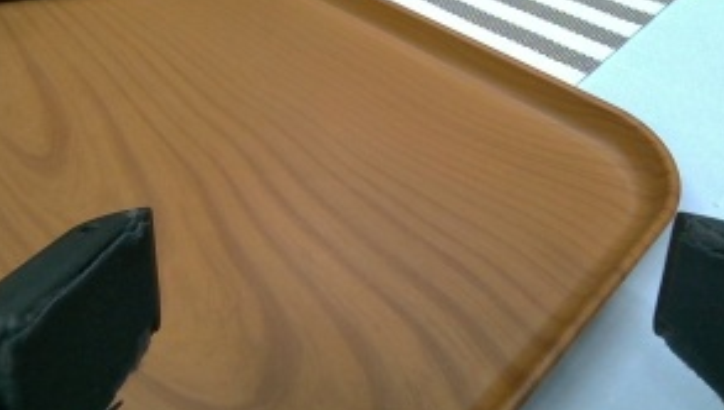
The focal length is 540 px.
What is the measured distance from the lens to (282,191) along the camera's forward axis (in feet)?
0.578

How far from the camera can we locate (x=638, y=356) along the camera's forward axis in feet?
0.459

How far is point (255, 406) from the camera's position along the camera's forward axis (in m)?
0.133

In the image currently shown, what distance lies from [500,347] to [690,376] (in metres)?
0.047

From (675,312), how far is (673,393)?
65mm

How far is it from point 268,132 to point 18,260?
0.090 metres

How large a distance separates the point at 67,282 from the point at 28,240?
127 millimetres

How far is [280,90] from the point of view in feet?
0.689

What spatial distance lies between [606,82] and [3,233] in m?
0.223

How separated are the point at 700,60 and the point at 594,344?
14.1 centimetres

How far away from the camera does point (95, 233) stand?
0.075m

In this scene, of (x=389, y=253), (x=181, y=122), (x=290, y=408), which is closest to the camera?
(x=290, y=408)

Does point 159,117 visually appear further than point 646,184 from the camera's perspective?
Yes

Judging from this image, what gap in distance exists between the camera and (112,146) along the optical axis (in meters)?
0.195

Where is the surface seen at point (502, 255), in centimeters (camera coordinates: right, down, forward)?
(4.1, 1.5, 15.6)

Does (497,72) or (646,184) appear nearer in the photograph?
(646,184)

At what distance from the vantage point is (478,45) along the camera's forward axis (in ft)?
0.676

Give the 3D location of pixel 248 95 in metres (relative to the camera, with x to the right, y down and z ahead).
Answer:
(-0.045, -0.043, 0.210)

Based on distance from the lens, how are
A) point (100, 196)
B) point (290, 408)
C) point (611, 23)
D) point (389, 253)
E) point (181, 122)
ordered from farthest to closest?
point (611, 23) → point (181, 122) → point (100, 196) → point (389, 253) → point (290, 408)

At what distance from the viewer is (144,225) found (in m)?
0.079

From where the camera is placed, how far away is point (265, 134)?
194 millimetres

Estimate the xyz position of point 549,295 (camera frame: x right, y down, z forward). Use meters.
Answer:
(0.051, 0.024, 0.148)

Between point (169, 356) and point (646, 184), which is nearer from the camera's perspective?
point (169, 356)
